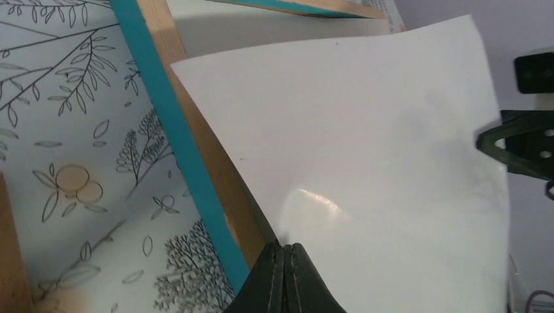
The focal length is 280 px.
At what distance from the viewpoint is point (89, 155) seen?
0.11 meters

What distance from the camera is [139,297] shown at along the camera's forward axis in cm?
10.8

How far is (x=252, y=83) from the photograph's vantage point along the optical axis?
151 mm

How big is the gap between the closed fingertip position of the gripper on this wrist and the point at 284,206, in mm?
44

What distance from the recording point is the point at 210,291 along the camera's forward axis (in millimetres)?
128

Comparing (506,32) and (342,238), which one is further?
(506,32)

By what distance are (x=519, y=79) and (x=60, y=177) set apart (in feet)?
1.29

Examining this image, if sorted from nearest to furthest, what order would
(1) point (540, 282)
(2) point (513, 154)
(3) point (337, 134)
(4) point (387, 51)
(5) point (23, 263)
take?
(5) point (23, 263) < (3) point (337, 134) < (4) point (387, 51) < (2) point (513, 154) < (1) point (540, 282)

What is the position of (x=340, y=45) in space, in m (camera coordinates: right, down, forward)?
(0.044, -0.078, 0.200)

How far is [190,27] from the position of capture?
6.17 inches

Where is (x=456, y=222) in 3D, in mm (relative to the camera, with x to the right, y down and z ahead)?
(160, 60, 252)

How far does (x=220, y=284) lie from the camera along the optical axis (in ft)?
0.44

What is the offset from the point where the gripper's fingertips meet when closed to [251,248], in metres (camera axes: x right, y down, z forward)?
(-0.014, 0.007, 0.032)

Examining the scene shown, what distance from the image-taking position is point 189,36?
0.15 meters

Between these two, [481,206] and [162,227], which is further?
[481,206]

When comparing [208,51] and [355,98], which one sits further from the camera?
[355,98]

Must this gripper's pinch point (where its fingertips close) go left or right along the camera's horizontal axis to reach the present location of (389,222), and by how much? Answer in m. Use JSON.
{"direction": "right", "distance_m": 0.075}

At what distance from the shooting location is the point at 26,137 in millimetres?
95

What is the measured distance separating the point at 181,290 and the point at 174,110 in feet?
0.25

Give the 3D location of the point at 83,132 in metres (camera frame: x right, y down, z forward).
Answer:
(-0.075, -0.009, 0.108)

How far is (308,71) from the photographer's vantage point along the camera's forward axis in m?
0.18

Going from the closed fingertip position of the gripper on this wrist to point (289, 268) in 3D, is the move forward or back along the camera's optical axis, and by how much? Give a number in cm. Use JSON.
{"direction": "back", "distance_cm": 1.8}

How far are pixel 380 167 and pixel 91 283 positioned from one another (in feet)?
0.57

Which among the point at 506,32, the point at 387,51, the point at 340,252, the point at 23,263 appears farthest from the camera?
the point at 506,32

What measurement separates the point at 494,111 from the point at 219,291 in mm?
307

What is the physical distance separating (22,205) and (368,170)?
17.5 cm

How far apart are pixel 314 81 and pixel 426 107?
113 millimetres
